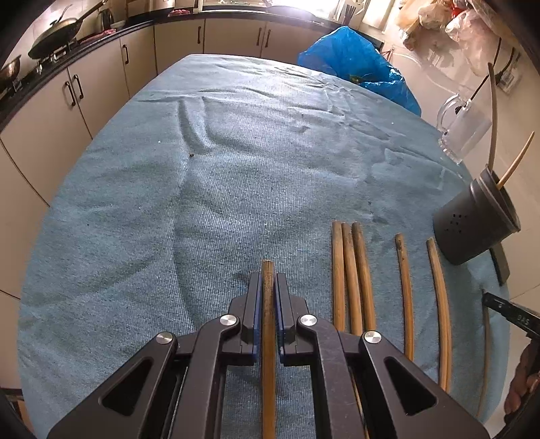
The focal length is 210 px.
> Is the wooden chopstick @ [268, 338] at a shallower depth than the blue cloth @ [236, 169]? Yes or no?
yes
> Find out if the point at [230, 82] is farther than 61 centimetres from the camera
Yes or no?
no
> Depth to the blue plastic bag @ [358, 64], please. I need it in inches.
19.4 inches
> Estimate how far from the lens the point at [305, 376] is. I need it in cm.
10.3 centimetres
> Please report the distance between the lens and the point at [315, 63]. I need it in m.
0.465 metres
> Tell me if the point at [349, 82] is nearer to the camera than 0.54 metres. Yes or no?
yes
